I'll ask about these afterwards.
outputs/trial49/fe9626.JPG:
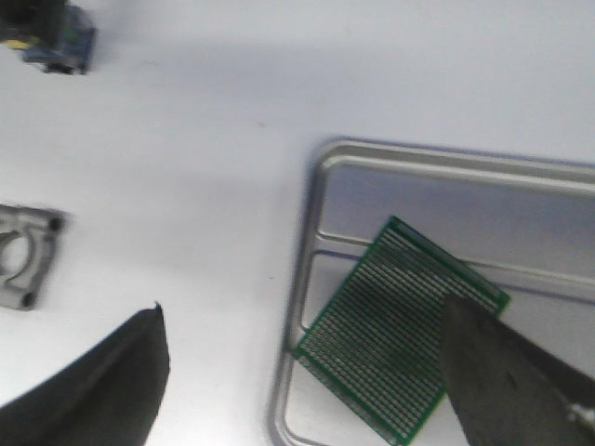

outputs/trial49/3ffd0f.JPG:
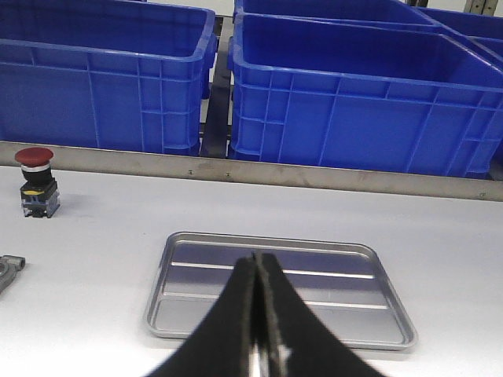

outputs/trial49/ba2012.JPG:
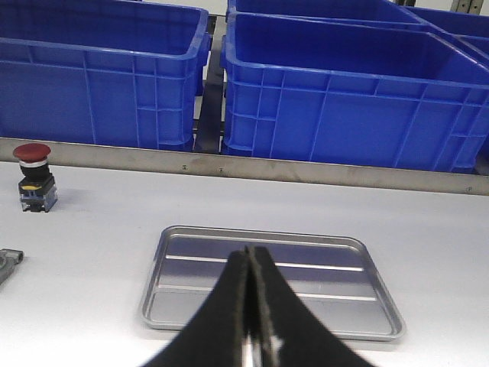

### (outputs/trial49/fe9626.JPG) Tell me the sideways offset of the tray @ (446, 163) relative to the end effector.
Right by 6.7 centimeters

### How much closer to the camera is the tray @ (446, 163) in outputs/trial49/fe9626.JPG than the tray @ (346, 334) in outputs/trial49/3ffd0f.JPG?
12.6 centimeters

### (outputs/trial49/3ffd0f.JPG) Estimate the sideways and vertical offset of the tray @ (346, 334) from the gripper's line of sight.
Right by 8.1 centimeters, down by 17.6 centimeters

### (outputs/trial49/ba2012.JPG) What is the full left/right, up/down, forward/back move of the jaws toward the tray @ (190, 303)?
Left by 5.2 centimeters, down by 16.2 centimeters, forward by 18.6 centimeters

